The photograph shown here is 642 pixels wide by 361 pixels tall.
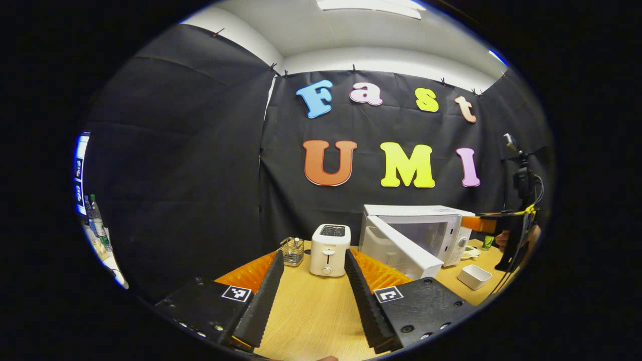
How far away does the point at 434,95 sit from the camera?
0.80 meters

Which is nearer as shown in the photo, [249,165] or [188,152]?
[188,152]

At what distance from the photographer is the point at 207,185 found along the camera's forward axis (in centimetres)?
64.4

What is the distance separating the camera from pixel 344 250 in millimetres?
423

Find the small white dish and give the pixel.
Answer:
(474, 275)

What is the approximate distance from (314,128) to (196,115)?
700mm

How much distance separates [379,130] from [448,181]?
22.31 inches

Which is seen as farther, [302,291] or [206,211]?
[206,211]

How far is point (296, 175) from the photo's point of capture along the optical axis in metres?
0.94

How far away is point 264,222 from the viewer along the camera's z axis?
3.072 feet

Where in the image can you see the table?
(311, 311)

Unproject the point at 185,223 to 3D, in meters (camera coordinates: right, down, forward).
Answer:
(-0.611, 0.213, 0.519)

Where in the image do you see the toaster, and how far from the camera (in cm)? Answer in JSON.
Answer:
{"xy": [329, 243], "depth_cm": 42.7}

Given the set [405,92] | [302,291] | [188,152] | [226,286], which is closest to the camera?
[226,286]

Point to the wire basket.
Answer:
(292,250)

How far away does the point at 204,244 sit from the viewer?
0.59 meters

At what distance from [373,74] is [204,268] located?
1782 mm

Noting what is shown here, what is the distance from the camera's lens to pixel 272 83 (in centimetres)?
100.9

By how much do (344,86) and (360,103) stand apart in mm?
204

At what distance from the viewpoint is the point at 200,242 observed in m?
0.57

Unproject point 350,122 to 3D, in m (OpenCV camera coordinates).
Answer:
(0.195, -0.426, 0.919)
